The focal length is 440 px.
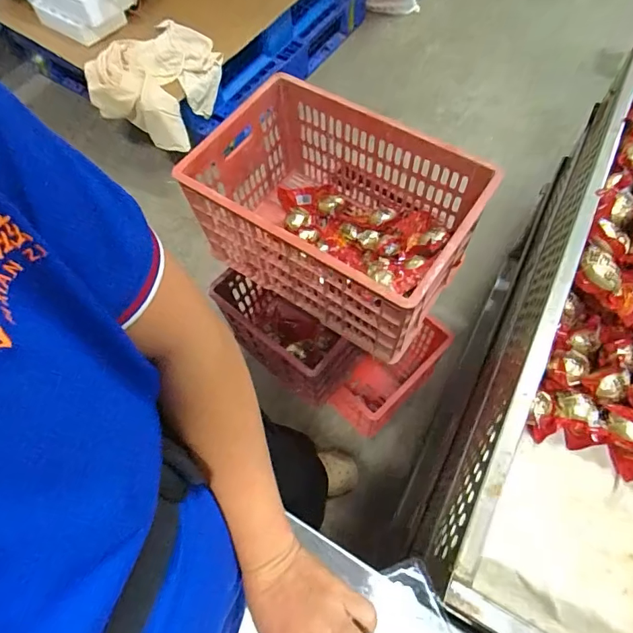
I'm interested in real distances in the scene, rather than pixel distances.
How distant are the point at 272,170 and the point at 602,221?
62.4 centimetres

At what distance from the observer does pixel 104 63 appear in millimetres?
1427

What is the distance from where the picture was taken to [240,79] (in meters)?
1.67

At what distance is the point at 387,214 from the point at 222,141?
34.1 centimetres

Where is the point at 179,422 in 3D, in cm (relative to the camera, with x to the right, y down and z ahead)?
(-10.1, 7.8, 32.6)

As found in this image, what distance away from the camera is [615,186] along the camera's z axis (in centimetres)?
59.7

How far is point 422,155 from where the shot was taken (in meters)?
0.77

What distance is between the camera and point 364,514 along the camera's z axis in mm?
1097

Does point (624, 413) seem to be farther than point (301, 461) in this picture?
No

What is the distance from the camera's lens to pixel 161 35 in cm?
151.9

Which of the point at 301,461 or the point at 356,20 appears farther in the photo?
the point at 356,20

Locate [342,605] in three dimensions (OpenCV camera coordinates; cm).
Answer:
(2.1, 23.0, 35.4)

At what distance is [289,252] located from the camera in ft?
2.37

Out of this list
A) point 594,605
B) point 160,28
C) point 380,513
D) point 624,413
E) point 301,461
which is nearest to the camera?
point 594,605

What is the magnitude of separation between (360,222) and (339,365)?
12.97 inches

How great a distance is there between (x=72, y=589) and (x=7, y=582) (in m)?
0.04

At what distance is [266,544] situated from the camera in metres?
0.38

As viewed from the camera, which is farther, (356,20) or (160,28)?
(356,20)

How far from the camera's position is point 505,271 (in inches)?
50.39

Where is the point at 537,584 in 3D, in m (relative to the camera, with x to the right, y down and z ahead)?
(0.253, 0.306, 0.507)

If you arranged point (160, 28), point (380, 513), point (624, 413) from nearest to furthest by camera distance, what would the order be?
point (624, 413) < point (380, 513) < point (160, 28)

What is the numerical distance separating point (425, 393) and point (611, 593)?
0.78 m

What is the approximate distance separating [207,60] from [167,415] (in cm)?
150.4
